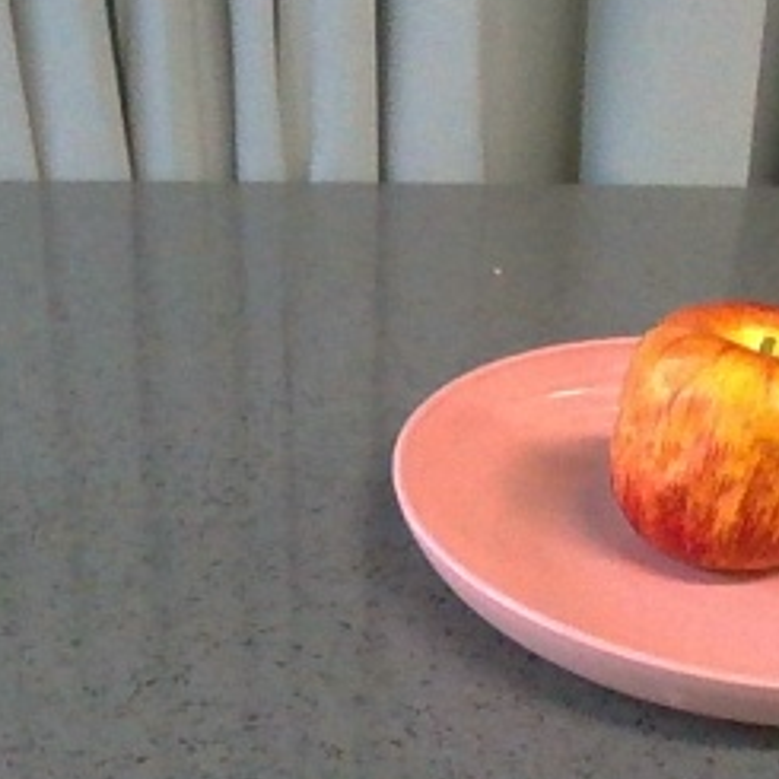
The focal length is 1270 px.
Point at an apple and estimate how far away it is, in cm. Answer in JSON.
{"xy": [748, 437], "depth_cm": 30.6}
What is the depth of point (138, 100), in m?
0.705
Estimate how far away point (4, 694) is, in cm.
30.4
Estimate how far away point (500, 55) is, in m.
0.697
